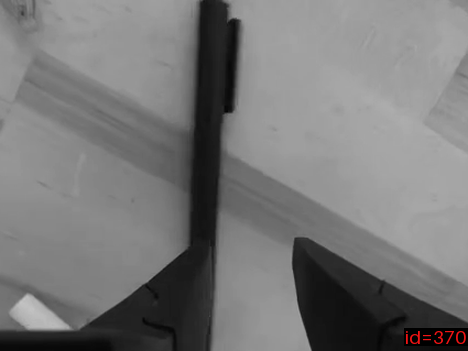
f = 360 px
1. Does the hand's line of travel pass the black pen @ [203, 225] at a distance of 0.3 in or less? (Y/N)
N
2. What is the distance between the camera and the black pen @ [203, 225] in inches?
5.1
